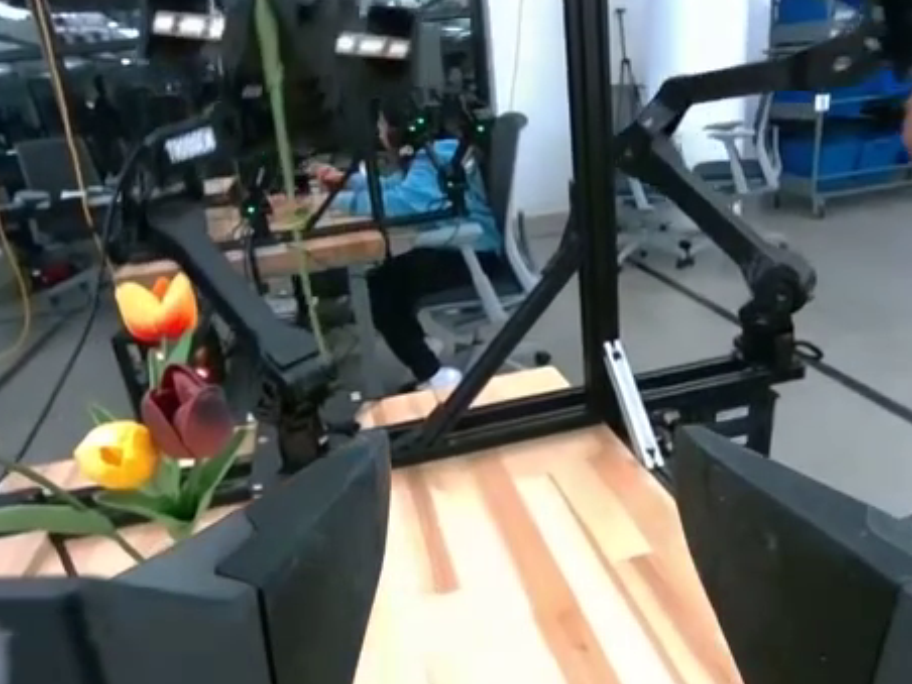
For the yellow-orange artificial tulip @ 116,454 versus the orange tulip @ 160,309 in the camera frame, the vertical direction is down.
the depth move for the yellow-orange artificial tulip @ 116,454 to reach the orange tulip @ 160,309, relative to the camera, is farther
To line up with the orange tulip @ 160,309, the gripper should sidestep left.
